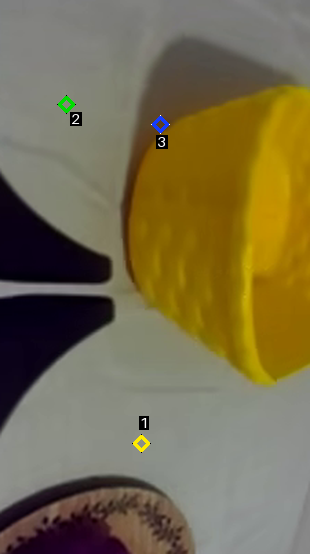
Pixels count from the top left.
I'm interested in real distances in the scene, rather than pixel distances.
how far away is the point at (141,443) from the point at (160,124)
26.0 cm
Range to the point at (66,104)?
33.1 cm
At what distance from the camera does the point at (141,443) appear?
43.8 cm
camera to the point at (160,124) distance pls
39.3 cm
